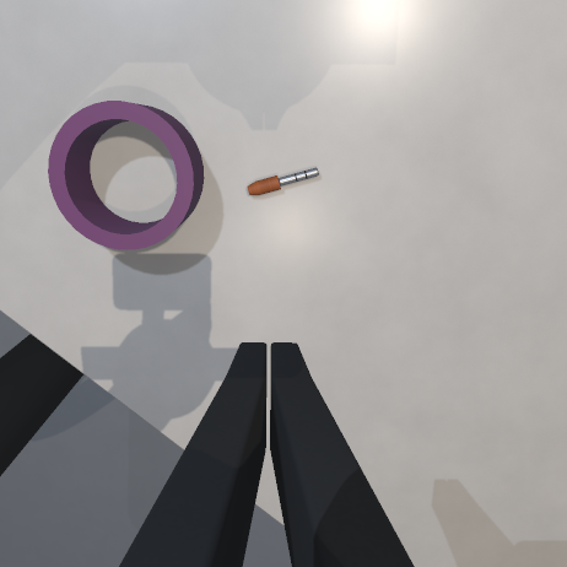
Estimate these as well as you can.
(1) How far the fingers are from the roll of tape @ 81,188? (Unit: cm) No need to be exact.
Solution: 30 cm away.
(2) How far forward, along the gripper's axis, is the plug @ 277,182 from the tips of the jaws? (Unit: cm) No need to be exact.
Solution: 27 cm.
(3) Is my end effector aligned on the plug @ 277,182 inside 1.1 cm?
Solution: No
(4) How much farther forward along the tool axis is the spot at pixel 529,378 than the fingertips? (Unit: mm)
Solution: Estimated 282 mm.
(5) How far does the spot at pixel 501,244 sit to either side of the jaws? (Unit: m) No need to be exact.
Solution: 0.18 m to the right, approximately.
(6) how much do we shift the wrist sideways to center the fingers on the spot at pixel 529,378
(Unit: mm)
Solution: I'd say 218 mm to the right.
